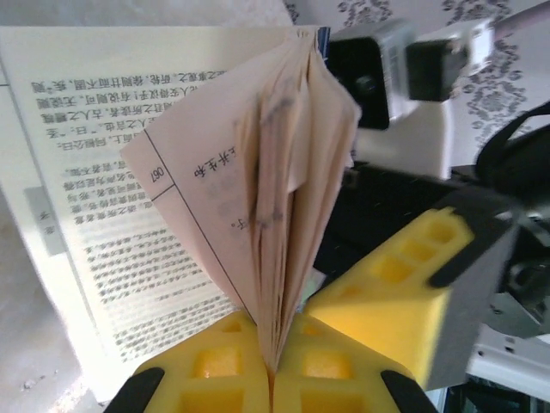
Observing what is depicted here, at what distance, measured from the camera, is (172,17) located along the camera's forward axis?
0.329 meters

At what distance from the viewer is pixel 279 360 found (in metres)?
0.067

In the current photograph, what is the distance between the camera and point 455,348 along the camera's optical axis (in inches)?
4.14

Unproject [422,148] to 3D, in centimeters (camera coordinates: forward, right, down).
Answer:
(16.1, 7.3, -2.9)

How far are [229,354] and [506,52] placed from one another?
1.788 feet

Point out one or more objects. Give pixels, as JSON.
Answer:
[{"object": "book", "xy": [284, 172]}]

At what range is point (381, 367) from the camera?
0.064 m

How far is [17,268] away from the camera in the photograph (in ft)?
0.724

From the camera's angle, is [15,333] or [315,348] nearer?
[315,348]

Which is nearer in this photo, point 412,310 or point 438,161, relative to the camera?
point 412,310

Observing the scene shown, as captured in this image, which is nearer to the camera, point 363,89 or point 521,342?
point 363,89

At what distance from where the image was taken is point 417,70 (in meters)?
0.137

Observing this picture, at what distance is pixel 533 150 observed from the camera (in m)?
0.175

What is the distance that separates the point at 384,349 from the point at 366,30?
12.5 centimetres

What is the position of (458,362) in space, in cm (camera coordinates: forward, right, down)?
(11.0, 6.2, 5.0)

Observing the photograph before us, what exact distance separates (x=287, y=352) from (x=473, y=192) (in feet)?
0.317

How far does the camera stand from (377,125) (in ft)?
0.509
